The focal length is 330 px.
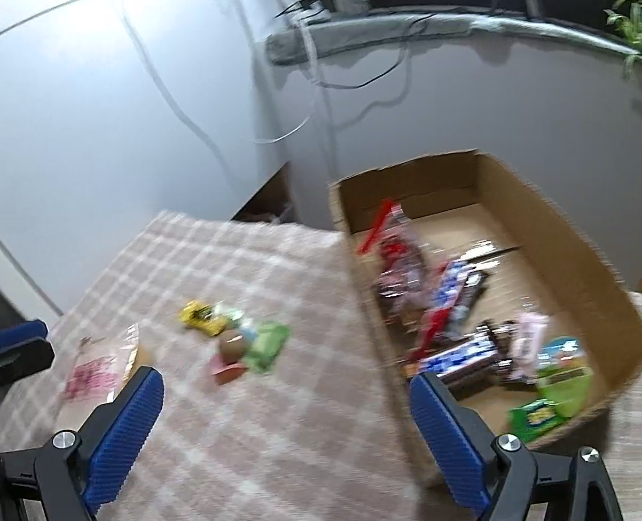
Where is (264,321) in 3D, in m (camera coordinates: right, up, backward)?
(-0.048, -0.052, -0.275)

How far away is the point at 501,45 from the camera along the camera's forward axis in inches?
16.30

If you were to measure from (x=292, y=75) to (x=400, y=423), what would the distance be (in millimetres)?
681

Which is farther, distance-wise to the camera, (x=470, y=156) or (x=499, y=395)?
(x=470, y=156)

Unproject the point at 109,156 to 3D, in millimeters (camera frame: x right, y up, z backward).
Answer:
(-302, 160, -392)

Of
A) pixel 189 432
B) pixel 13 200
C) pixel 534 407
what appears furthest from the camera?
pixel 13 200

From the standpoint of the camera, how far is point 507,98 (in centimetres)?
47.5

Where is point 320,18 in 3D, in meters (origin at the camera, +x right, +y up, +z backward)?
(0.017, 0.573, -0.625)

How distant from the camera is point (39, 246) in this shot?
0.313 metres

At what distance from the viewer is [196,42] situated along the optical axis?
0.480m

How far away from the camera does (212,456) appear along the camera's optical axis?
19.0cm

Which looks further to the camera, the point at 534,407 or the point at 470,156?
the point at 470,156

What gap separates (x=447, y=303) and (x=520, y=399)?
0.087m

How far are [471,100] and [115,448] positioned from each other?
2.168 ft

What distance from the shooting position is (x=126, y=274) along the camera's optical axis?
14.67 inches

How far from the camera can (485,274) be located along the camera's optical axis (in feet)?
0.810

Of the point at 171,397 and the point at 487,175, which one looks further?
the point at 487,175

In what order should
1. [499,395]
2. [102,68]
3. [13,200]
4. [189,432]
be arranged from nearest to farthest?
[499,395]
[189,432]
[13,200]
[102,68]

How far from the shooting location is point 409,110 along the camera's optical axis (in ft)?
1.930

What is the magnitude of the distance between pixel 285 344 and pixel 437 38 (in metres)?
0.561

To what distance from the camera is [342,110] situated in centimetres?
65.2

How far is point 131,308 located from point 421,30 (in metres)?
0.625

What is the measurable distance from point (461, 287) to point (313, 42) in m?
0.568
